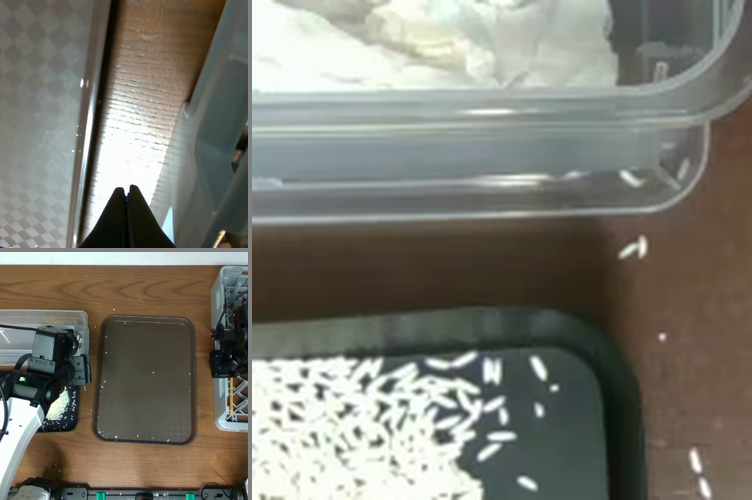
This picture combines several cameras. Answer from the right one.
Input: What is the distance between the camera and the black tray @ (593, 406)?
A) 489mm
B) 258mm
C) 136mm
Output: B
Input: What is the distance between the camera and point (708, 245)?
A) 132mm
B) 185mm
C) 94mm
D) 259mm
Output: D
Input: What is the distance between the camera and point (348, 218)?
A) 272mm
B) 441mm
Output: A
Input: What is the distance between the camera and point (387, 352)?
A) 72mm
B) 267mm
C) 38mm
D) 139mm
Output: B
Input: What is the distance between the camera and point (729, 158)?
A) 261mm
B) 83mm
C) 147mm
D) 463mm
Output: A
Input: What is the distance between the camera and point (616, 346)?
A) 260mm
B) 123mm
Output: A
